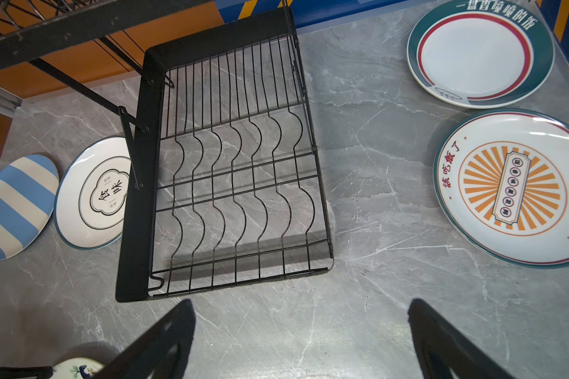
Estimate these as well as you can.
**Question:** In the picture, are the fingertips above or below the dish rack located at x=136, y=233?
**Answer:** The fingertips appear below the dish rack located at x=136, y=233 in the picture.

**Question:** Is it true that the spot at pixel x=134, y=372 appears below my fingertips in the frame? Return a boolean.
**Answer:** True.

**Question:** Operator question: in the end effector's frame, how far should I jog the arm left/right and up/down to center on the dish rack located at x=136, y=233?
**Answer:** It's 24.7 cm left and 11.1 cm down in the gripper's frame.

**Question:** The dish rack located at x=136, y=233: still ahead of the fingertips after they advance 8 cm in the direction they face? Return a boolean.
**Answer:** True

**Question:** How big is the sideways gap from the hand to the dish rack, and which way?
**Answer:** Something like 24.7 cm left.

